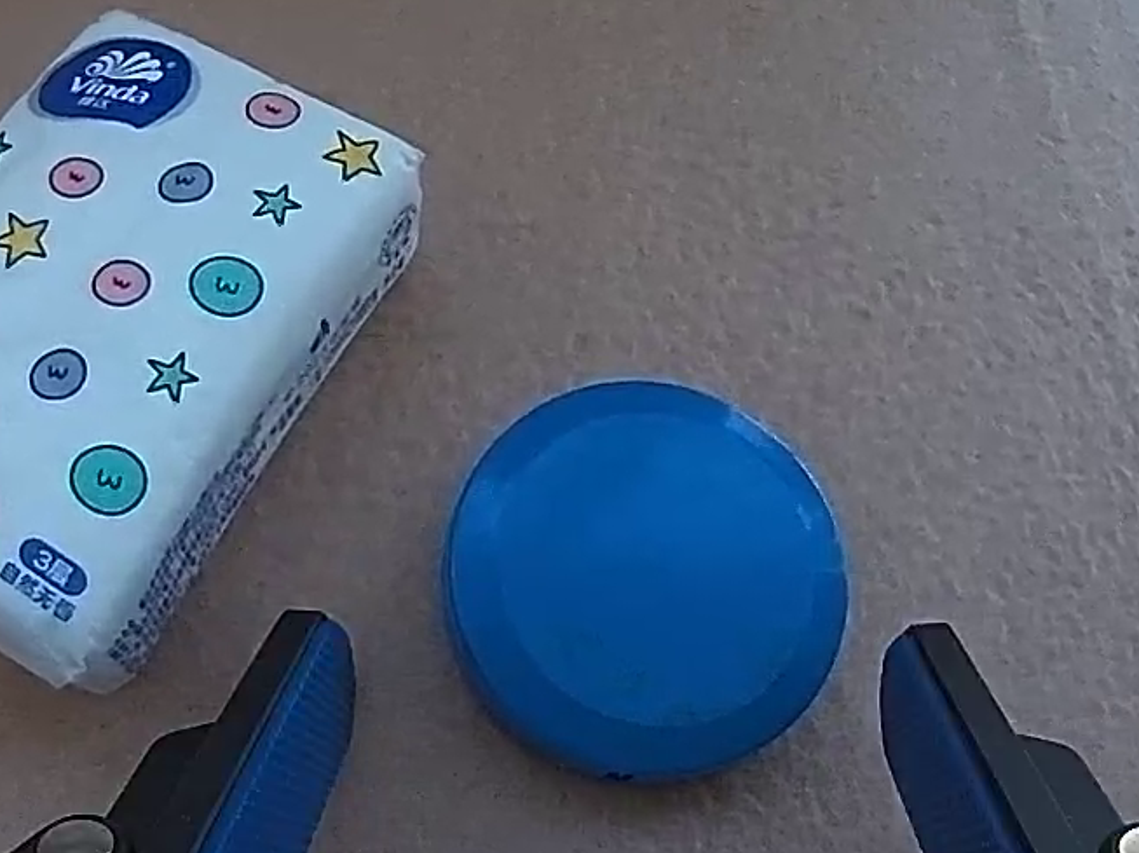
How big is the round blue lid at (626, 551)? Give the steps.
Actual size ≈ 5.0 cm
Edges: (550, 398), (733, 765)
Size in pixels = √((733 − 550)² + (765 − 398)²) = 410 px
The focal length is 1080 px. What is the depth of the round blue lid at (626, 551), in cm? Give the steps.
Distance from the camera = focal length × actual size ÷ size in pixels = 1080 × 5.0 ÷ 410 = 13.2 cm
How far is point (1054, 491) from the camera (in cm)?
15.8
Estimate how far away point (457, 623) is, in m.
0.119
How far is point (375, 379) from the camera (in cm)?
14.3
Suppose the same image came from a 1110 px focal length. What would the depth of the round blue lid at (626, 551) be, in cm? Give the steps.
Distance from the camera = focal length × actual size ÷ size in pixels = 1110 × 5.0 ÷ 410 = 13.5 cm
